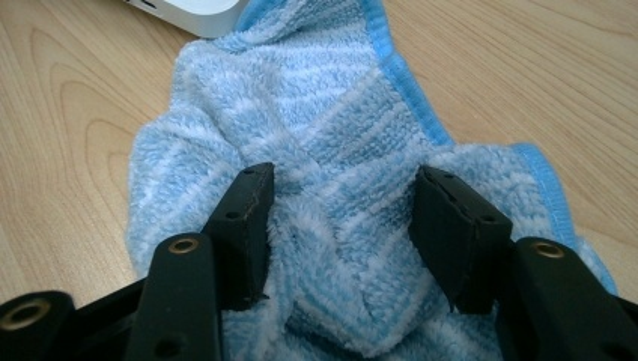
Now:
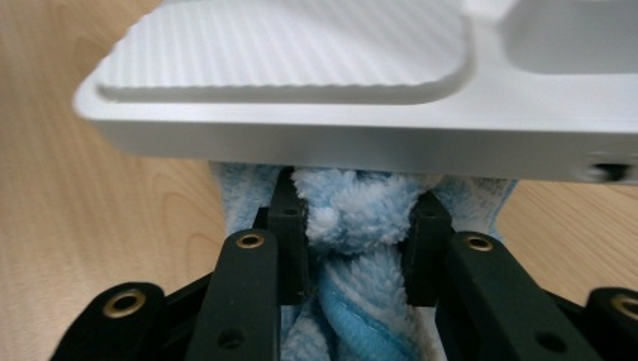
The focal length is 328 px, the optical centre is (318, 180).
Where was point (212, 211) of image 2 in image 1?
[114, 95]
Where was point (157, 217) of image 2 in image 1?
[54, 107]
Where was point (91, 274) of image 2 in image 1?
out of view
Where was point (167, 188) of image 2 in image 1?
[65, 77]
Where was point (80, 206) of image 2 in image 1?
out of view
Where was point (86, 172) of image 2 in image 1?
out of view
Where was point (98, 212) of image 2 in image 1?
out of view
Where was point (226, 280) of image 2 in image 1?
on the gripper
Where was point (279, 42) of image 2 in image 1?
out of view
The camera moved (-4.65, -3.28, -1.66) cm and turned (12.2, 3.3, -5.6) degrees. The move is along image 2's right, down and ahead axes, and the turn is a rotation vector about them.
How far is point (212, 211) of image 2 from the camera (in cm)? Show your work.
Match in image 1: (114, 95)
Lens distortion: small
Without the rotation = (114, 95) rotated by (-12.2, -3.3, 5.6) degrees = (101, 145)
Shift in x = 101 - 212 = -111 px
Pixels from centre = 101 - 318 = -217 px
Depth = (focal length * move right - pixels from centre * move ahead) / shift = (328 * (-4.65) - (-217) * (-1.66)) / (-111) = (-1525.2 - 360.22) / (-111) = -1885.42 / (-111) = 17.0 cm
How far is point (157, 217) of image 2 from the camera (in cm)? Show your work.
Match in image 1: (54, 107)
Lens distortion: small
Without the rotation = (54, 107) rotated by (-12.2, -3.3, 5.6) degrees = (36, 150)
Shift in x = 36 - 157 = -121 px
Pixels from centre = 36 - 318 = -282 px
Depth = (focal length * move right - pixels from centre * move ahead) / shift = (328 * (-4.65) - (-282) * (-1.66)) / (-121) = (-1525.2 - 468.12) / (-121) = -1993.32 / (-121) = 16.5 cm
